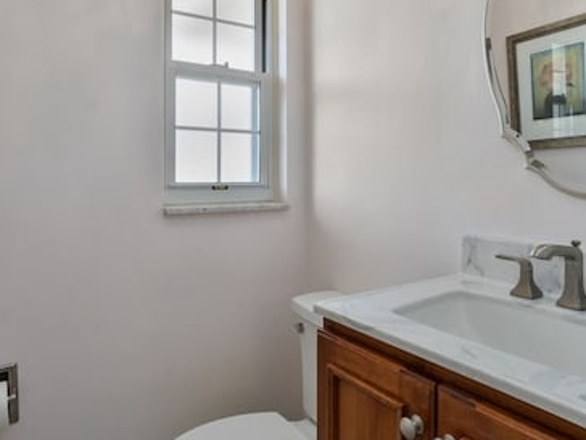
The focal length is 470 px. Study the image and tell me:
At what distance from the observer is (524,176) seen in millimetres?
1223

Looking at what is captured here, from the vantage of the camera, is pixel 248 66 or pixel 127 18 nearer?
pixel 127 18

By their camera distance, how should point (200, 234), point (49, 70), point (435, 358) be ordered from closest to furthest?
point (435, 358), point (49, 70), point (200, 234)

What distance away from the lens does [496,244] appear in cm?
128

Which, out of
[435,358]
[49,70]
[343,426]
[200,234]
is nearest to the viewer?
[435,358]

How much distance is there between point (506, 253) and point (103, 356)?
1334mm

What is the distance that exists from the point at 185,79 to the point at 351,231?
34.2 inches

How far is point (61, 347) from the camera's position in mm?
1615

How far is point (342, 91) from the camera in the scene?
1.80 m

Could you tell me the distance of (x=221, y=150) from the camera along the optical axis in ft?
6.36

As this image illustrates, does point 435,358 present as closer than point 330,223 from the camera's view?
Yes

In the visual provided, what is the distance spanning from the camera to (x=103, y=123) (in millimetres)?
1610

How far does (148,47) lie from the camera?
65.9 inches

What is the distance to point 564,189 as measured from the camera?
3.71ft

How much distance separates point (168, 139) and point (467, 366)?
1.34 metres

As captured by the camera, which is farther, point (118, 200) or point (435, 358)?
point (118, 200)

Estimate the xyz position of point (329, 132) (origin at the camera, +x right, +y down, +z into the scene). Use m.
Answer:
(0.15, -0.36, 1.89)

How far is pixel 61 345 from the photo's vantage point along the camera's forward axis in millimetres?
1613

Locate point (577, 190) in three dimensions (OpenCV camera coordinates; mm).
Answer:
(695, -72, 1108)

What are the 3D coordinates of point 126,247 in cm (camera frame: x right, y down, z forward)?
(-57, 9, 169)

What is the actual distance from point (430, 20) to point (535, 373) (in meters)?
1.11

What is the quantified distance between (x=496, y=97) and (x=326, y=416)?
931mm

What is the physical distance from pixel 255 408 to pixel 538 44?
168 centimetres
